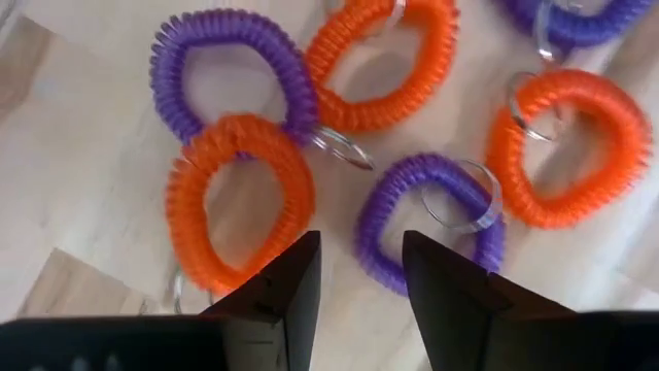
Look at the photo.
The distance between the lens and the tabletop at (x=83, y=164) is 4 inches.
The spot at pixel (x=139, y=70) lies at roughly 4 inches from the camera.
From where the picture was taken, the spot at pixel (x=470, y=150) is about 5 inches away.
The purple keychain at (x=427, y=223) appears at a camera distance of 5 inches.
The straight-line distance between the tabletop at (x=83, y=164) and the purple keychain at (x=427, y=223) is 5 inches.
